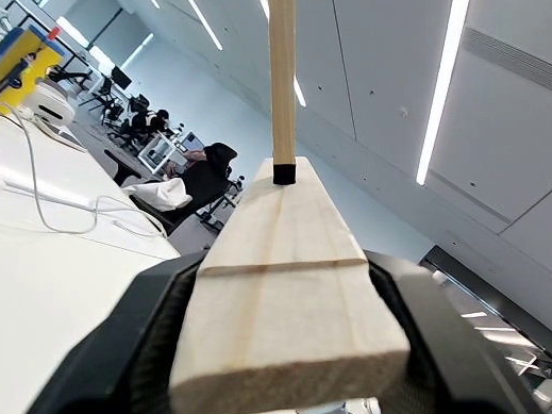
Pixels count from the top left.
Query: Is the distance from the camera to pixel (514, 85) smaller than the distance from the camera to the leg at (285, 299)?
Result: No.
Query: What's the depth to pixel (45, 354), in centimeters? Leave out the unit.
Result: 30.0
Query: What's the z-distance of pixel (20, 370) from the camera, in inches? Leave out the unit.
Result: 10.6
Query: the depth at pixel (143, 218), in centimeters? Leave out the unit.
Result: 89.8
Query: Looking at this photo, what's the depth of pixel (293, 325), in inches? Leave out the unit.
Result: 2.3
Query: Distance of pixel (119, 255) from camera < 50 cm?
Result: No.
